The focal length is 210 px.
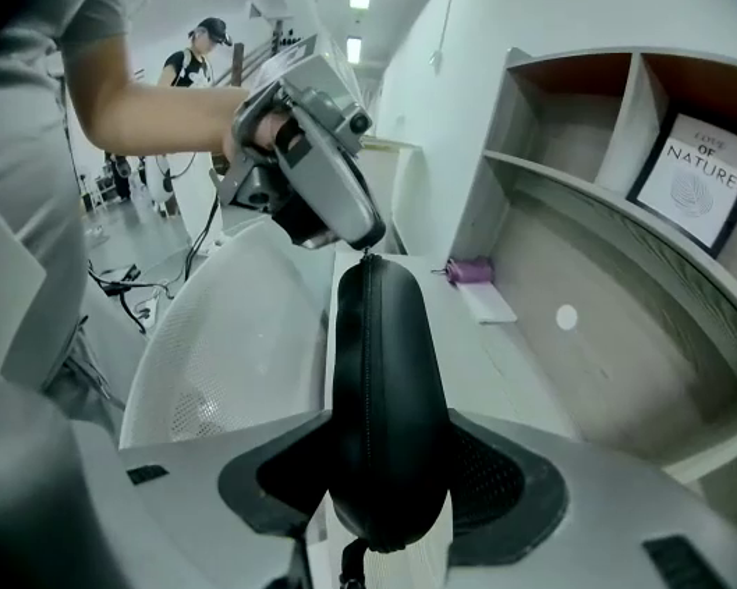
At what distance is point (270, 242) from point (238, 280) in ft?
0.429

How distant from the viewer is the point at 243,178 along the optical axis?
5.97 inches

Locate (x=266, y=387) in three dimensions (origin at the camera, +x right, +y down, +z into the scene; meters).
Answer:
(-0.133, 0.118, 0.246)

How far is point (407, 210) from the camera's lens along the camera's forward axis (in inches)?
56.30

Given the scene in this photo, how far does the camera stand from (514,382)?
0.326m

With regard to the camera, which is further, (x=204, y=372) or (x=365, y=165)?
(x=365, y=165)

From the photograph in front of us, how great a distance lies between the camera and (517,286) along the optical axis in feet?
1.519

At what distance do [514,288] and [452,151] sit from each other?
0.691m

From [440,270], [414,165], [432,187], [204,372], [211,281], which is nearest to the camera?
[204,372]

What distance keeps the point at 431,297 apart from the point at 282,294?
338 mm

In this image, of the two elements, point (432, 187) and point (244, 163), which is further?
point (432, 187)

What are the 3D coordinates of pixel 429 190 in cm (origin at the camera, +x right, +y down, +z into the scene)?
(31.8, -56.3, 103.9)

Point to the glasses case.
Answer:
(381, 400)

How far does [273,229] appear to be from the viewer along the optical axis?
400 millimetres

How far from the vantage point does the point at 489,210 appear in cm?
48.9

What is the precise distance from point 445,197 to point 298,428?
998 mm

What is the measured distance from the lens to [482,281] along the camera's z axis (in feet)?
1.840

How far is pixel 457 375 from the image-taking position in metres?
0.339
